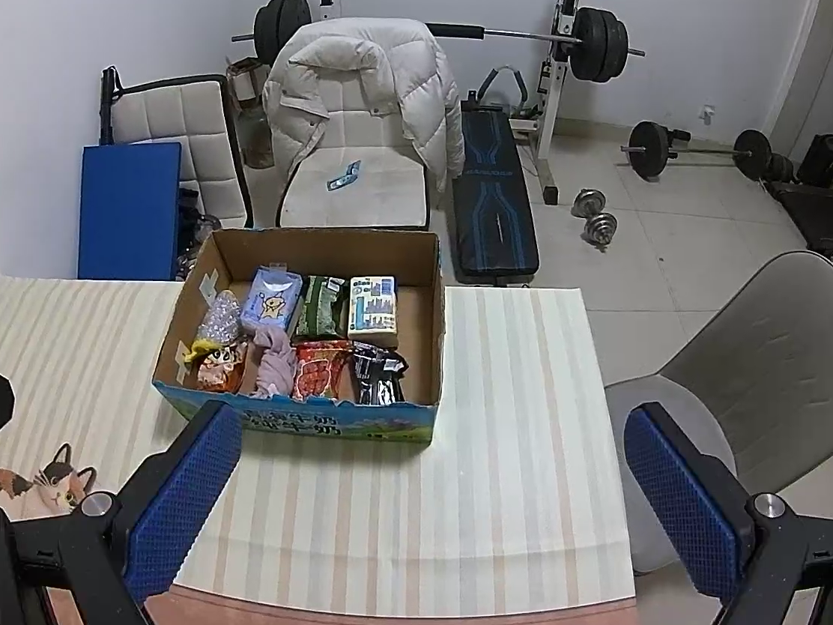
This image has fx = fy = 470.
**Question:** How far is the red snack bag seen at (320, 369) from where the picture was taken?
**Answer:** approx. 531 millimetres

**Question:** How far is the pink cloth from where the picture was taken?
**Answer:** approx. 529 millimetres

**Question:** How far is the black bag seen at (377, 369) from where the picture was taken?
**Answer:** approx. 532 millimetres

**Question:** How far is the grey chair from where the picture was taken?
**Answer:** approx. 693 millimetres

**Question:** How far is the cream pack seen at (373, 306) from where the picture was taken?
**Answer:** approx. 564 millimetres

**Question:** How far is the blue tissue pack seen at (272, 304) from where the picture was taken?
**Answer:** approx. 584 millimetres

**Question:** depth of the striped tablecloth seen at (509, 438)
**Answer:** approx. 533 millimetres

